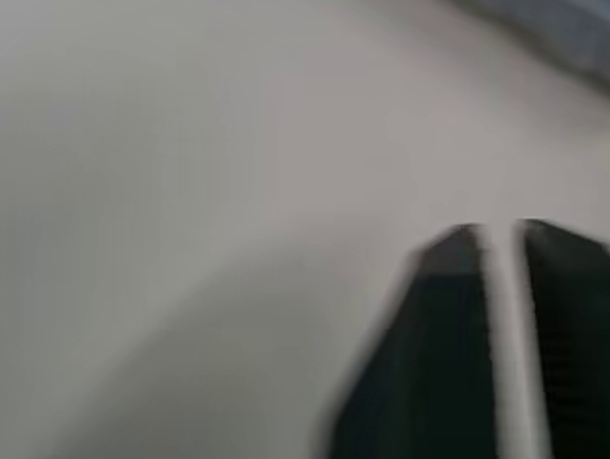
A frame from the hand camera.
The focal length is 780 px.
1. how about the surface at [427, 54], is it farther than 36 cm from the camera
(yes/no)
no
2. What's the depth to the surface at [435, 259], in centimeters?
approximately 8.5 cm
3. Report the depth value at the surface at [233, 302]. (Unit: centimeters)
approximately 14.7 cm
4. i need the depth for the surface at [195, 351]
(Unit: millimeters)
approximately 142 mm
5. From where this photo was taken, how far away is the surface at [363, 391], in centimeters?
approximately 7.1 cm
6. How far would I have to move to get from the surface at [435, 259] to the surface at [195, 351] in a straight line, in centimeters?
approximately 6.8 cm
